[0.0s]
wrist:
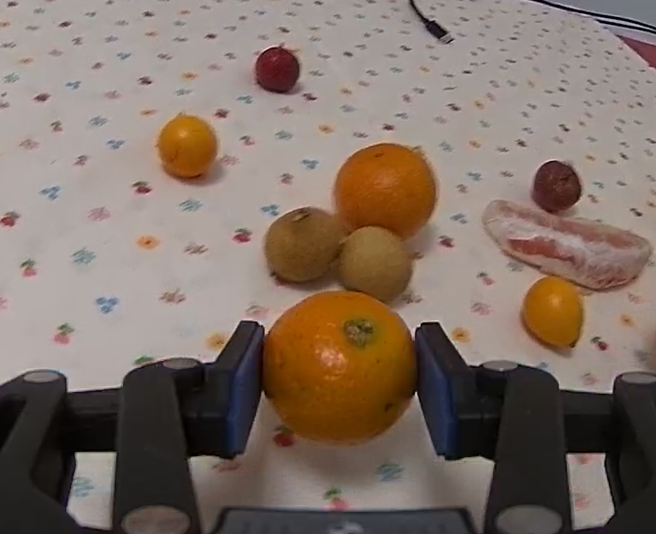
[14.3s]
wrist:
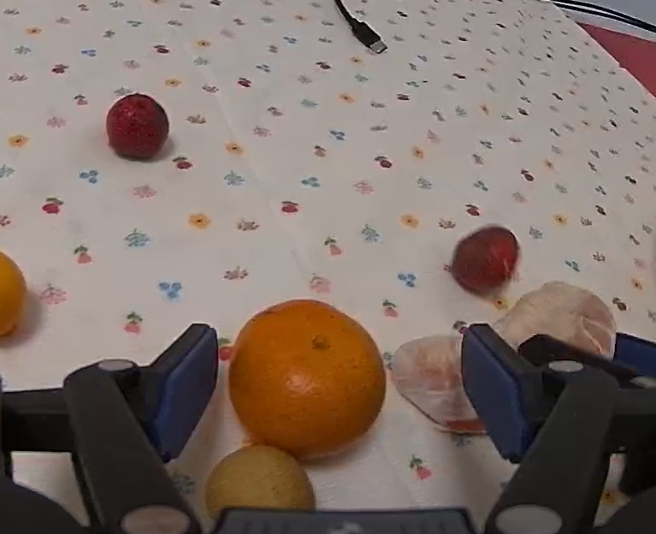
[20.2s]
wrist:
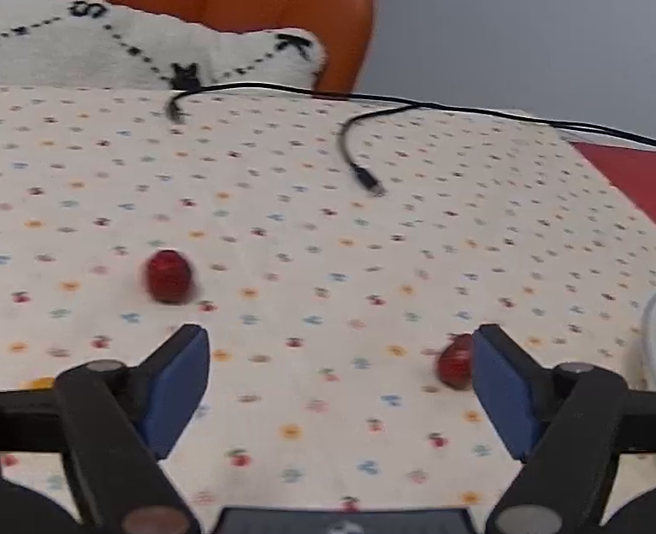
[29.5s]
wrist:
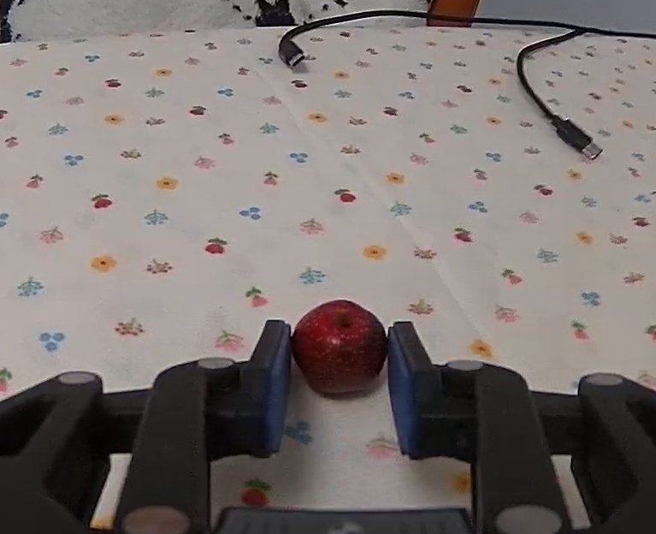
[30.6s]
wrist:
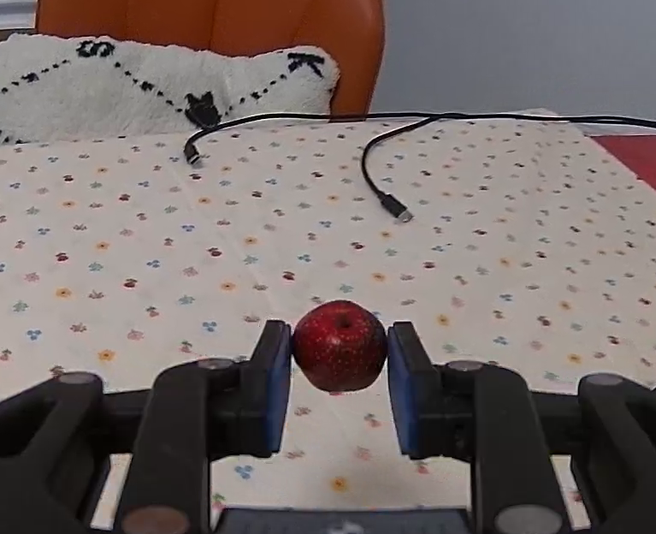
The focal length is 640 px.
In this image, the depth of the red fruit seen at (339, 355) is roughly 15.6 cm.
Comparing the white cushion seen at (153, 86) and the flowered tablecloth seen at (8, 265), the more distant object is the white cushion.
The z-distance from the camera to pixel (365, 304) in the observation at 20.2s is 33.5 cm.
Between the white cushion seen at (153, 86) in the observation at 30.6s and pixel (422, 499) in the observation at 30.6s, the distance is 64.5 cm.
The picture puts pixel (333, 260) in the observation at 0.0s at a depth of 22.8 cm.
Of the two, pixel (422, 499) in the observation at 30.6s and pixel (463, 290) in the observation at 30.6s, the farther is pixel (463, 290) in the observation at 30.6s.
